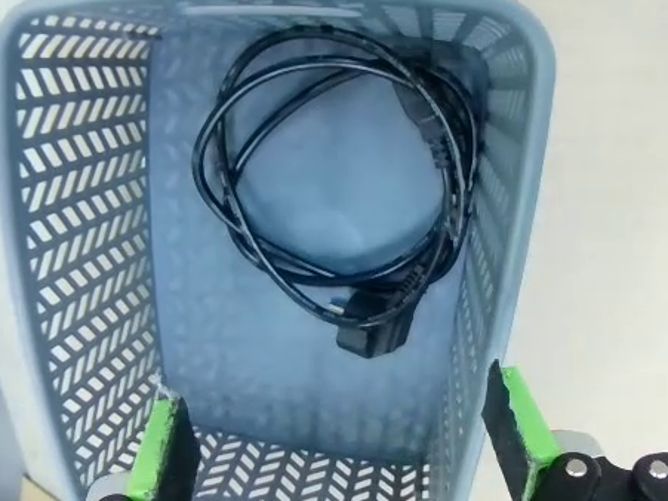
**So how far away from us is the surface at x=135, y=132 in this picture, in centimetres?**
30.4 cm from the camera.

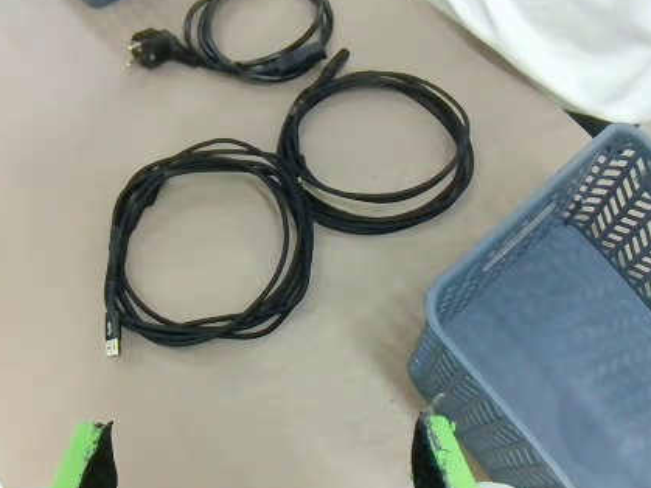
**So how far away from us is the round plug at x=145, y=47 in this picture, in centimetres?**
49.4 cm from the camera.

